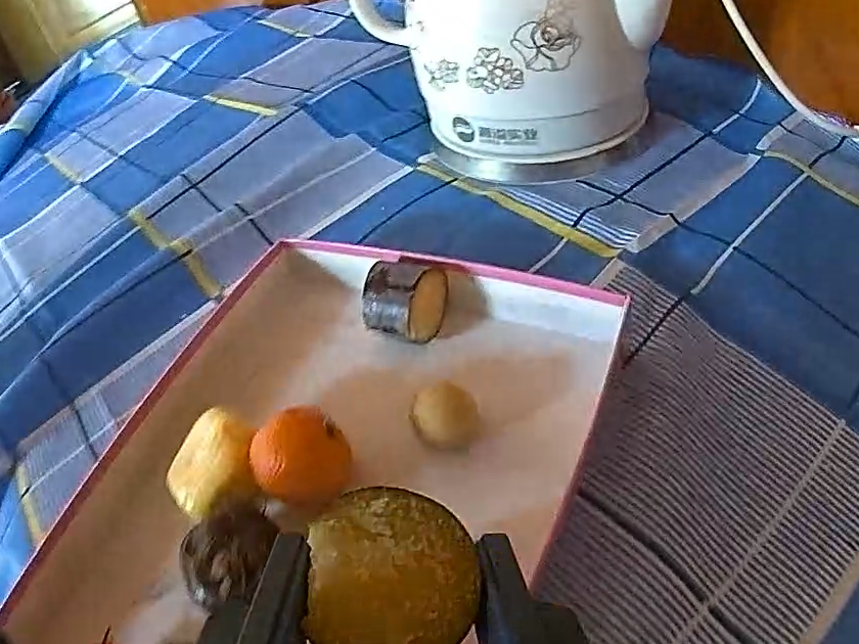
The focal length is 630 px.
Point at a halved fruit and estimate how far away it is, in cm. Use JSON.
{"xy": [395, 582], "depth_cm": 9.9}
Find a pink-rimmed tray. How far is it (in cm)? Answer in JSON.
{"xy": [521, 419], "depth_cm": 25.4}
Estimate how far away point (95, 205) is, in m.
0.506
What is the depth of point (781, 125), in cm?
35.0
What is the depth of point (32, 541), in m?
0.276
